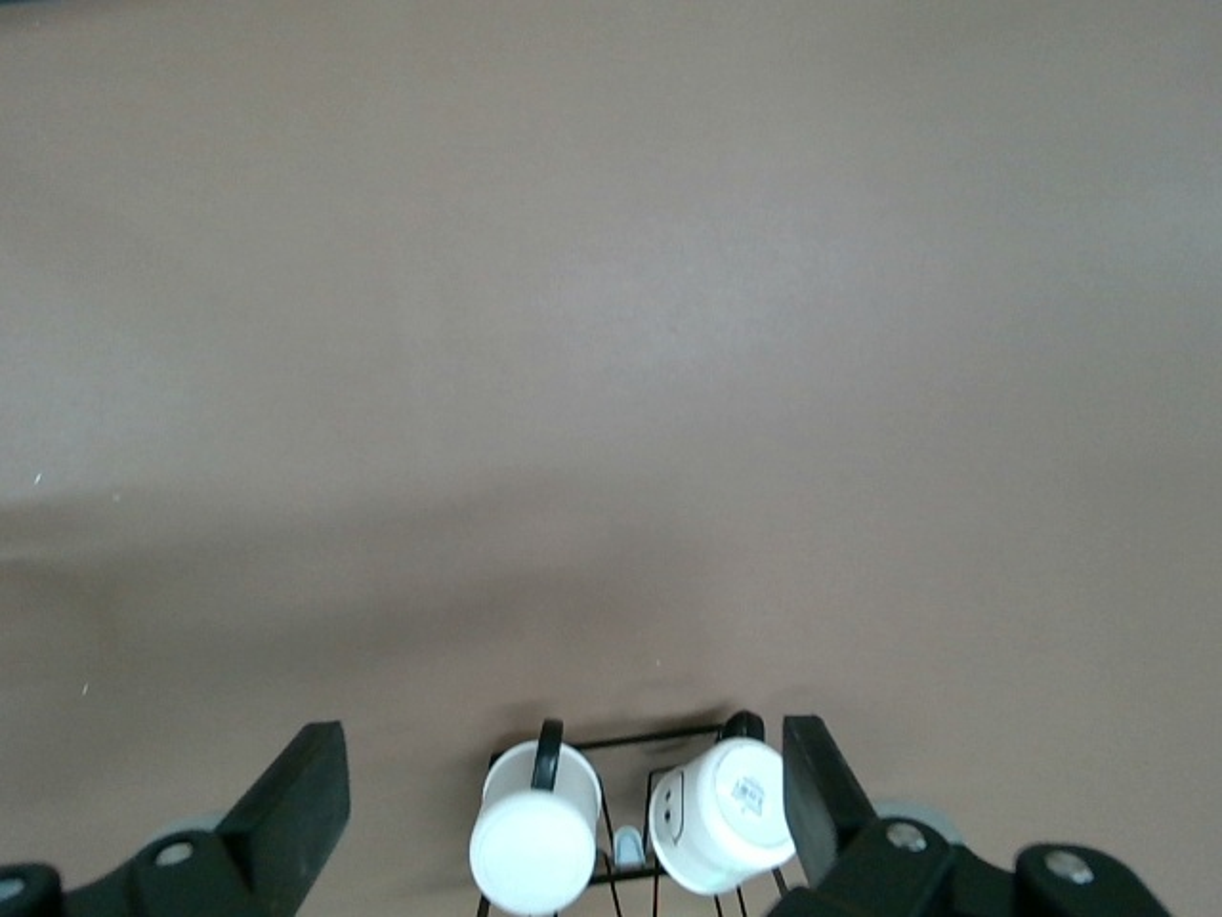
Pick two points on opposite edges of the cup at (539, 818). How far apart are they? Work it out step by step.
Physical size: about 8.2 cm
Endpoints: (479, 812), (597, 824)
Apparent size = sqrt((597 - 479)^2 + (824 - 812)^2) = 119 px
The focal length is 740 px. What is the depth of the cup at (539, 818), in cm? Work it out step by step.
Depth = focal length * physical size / apparent size = 740 * 8.2 / 119 = 51.0 cm
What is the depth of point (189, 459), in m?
0.61
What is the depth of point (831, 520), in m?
0.63
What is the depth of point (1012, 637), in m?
0.65
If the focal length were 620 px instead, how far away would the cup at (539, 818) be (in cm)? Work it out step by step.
Depth = focal length * physical size / apparent size = 620 * 8.2 / 119 = 42.7 cm
